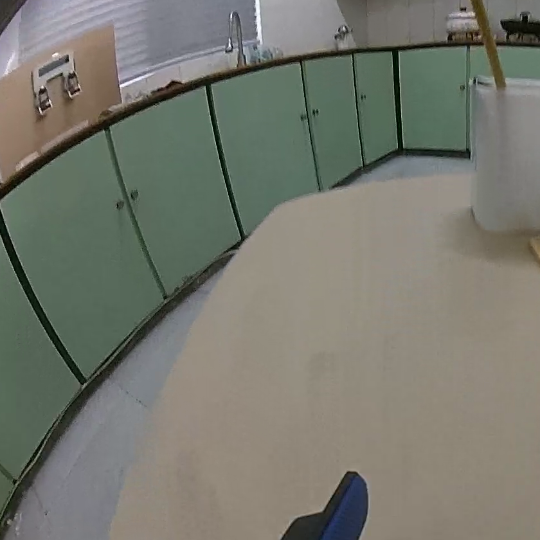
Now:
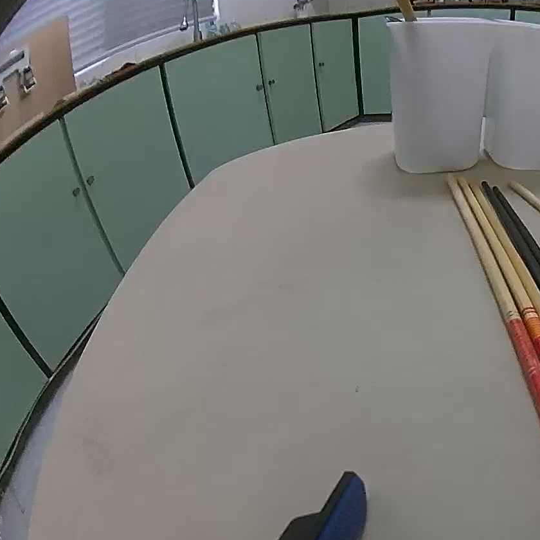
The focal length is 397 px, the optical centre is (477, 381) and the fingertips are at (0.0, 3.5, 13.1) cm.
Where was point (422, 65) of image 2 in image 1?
[508, 133]
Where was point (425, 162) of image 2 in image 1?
[505, 223]
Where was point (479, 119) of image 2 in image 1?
out of view
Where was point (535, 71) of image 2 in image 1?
out of view
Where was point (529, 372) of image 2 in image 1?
out of view
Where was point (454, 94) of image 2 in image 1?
[534, 160]
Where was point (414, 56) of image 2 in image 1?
[501, 124]
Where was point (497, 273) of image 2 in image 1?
out of view
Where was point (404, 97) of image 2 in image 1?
[489, 160]
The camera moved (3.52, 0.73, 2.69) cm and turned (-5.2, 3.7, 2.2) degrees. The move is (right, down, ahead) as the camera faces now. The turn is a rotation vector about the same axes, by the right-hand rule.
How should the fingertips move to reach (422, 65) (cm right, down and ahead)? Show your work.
Same point in image 1: (508, 133)
Lens distortion: too large to triangulate
Estimated depth ≈ 18.4 cm
Right of the camera ≈ -3.4 cm
Down from the camera ≈ -19.4 cm
Offset = (right, down, depth) − fingertips = (-3.4, -19.4, 18.4) − (0.0, 3.5, 13.1) = (-3.4, -22.9, 5.3) cm
If I closed now, would that point be between the fingertips? no
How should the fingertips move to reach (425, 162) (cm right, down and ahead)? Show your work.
Same point in image 1: (505, 223)
Lens distortion: too large to triangulate
Estimated depth ≈ 24.9 cm
Right of the camera ≈ -3.6 cm
Down from the camera ≈ -15.6 cm
Offset = (right, down, depth) − fingertips = (-3.6, -15.6, 24.9) − (0.0, 3.5, 13.1) = (-3.6, -19.1, 11.8) cm
If I closed now, would that point be between the fingertips? no
